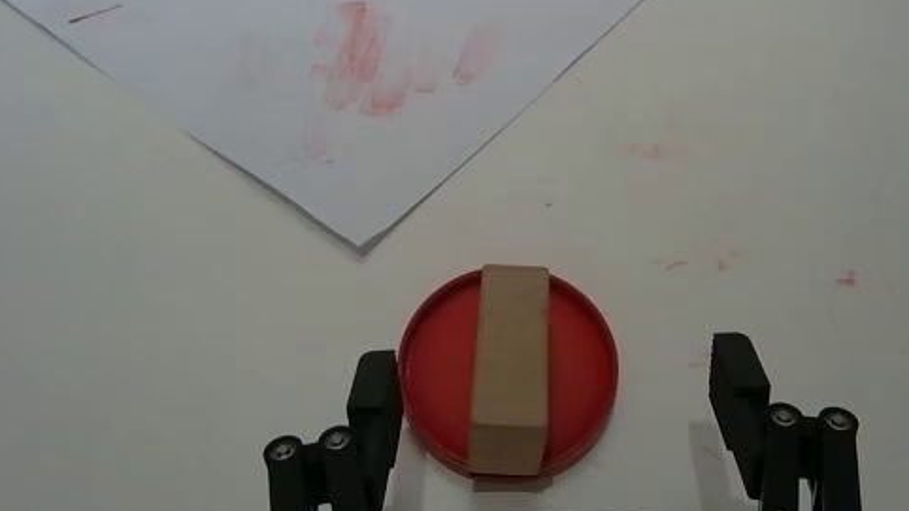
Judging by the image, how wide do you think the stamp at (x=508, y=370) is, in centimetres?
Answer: 1.8 cm
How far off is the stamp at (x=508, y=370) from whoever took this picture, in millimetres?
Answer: 185 mm
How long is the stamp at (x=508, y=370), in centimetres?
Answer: 5.4 cm
